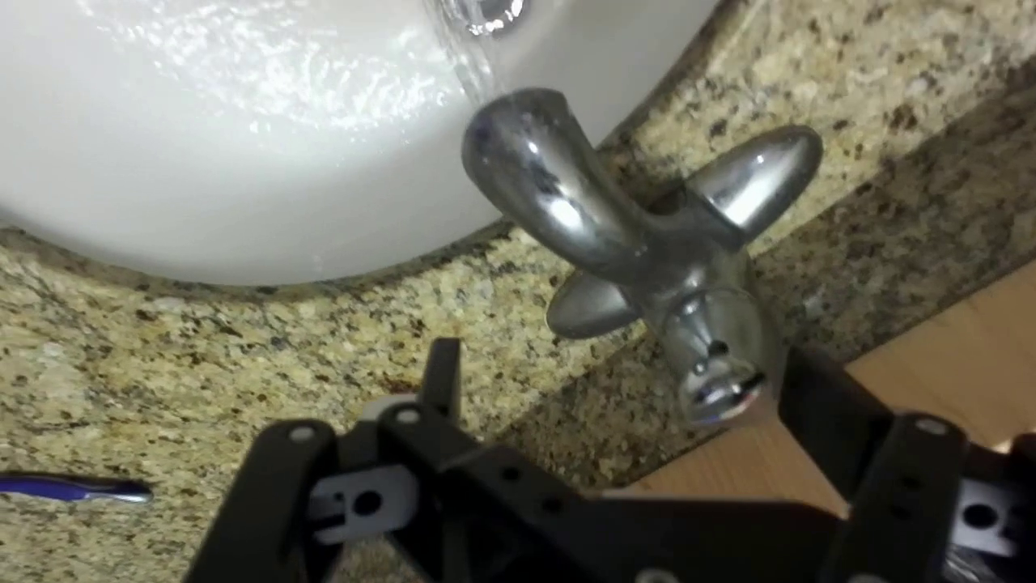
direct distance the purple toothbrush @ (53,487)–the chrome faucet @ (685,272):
40 centimetres.
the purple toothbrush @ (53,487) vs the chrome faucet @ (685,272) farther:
The purple toothbrush.
